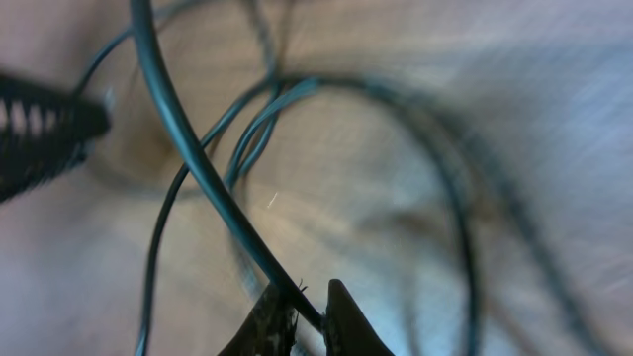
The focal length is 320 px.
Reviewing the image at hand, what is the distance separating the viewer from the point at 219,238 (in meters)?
0.19

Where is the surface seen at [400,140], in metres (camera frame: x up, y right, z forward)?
(0.015, 0.036, 0.132)

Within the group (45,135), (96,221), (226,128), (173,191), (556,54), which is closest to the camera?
(556,54)

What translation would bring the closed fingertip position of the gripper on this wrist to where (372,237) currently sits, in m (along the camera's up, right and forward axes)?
(0.008, 0.026, 0.046)

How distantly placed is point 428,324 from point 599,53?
0.371ft

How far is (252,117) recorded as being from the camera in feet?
0.55

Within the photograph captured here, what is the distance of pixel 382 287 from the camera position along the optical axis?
14.1 cm

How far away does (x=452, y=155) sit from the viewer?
0.12 metres

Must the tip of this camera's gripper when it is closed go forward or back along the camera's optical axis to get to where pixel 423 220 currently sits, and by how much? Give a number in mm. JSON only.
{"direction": "forward", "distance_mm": 35}

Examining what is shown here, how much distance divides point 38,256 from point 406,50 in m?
0.38

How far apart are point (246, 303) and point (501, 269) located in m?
0.13

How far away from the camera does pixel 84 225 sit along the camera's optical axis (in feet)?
0.86

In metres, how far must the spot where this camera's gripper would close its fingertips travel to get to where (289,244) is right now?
0.07

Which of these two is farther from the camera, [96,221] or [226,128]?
[96,221]

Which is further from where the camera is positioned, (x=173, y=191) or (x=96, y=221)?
(x=96, y=221)

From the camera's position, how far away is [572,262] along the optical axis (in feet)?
0.35

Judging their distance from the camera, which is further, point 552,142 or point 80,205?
point 80,205

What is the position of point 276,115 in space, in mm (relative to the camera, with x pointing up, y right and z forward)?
(31, -19, 161)

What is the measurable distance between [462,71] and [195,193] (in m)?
0.15

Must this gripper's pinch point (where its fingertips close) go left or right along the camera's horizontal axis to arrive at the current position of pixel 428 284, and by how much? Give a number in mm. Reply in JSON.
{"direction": "right", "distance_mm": 47}

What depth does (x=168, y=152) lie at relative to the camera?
0.664 feet

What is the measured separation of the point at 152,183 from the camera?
213 millimetres

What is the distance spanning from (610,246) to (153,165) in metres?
0.23

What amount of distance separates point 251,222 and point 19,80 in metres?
0.11

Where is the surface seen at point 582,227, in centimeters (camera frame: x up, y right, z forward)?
(-1.7, 8.9, 10.5)

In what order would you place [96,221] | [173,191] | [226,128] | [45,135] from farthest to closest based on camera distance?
[96,221] > [173,191] > [226,128] > [45,135]

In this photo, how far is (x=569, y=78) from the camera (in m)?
0.10
